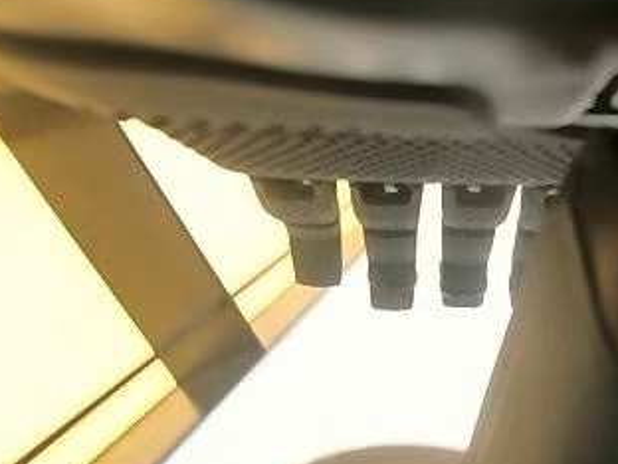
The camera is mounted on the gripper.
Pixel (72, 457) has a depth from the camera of 21.4 inches.
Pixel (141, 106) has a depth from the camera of 2.9 inches.
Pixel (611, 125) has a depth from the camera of 2.4 inches.
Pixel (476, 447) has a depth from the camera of 3.1 inches.
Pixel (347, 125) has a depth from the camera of 3.0 inches.
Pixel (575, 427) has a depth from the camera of 2.1 inches.
